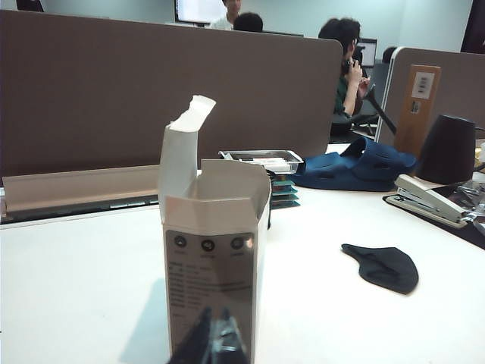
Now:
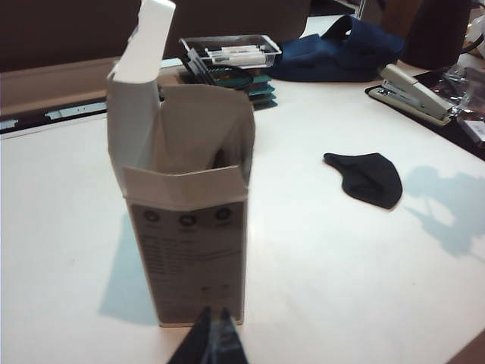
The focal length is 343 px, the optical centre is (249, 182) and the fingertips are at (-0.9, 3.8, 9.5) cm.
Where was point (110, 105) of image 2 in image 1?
[164, 147]
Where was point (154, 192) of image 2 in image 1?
[185, 217]
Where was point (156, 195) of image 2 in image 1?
[186, 219]
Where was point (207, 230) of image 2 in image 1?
[223, 257]
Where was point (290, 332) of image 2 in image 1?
out of view
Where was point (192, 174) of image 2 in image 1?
[214, 201]
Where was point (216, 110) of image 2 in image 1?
[241, 181]
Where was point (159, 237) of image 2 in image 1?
[184, 264]
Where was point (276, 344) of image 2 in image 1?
out of view
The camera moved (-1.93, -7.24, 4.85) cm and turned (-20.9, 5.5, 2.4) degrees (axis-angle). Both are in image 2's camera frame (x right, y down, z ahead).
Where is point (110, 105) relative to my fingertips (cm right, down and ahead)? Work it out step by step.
Match in image 1: (164, 147)
Lens distortion: small
Without the rotation = (164, 147) rotated by (20.9, -5.5, -2.4) degrees = (111, 11)
Parallax in y = 11 - 105 = -94 px
Pixels from centre = 11 - 182 = -171 px
Depth = (focal length * move down - pixels from centre * move ahead) / parallax = (343 * (-7.24) - (-171) * 4.85) / (-94) = (-2483.32 - (-829.35)) / (-94) = -1653.97 / (-94) = 17.6 cm
Right of the camera = (x - centre x) * depth / focal length = (110 - 249) * 17.6 / 343 = -7.1 cm
Down from the camera = (y - centre y) * depth / focal length = (105 - 182) * 17.6 / 343 = -4.0 cm
Offset = (right, down, depth) - fingertips = (-7.1, -4.0, 17.6) - (-0.9, 3.8, 9.5) = (-6.2, -7.8, 8.1) cm
Is that point where the fingertips would close? no
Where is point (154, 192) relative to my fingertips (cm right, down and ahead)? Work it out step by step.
Match in image 1: (185, 217)
Lens distortion: small
Without the rotation = (185, 217) rotated by (20.9, -5.5, -2.4) degrees = (146, 92)
Parallax in y = 92 - 192 = -100 px
Pixels from centre = 92 - 182 = -90 px
Depth = (focal length * move down - pixels from centre * move ahead) / parallax = (343 * (-7.24) - (-90) * 4.85) / (-100) = (-2483.32 - (-436.5)) / (-100) = -2046.82 / (-100) = 20.5 cm
Right of the camera = (x - centre x) * depth / focal length = (154 - 249) * 20.5 / 343 = -5.7 cm
Down from the camera = (y - centre y) * depth / focal length = (192 - 182) * 20.5 / 343 = 0.6 cm
Offset = (right, down, depth) - fingertips = (-5.7, 0.6, 20.5) - (-0.9, 3.8, 9.5) = (-4.8, -3.2, 11.0) cm
Is that point where the fingertips would close? no
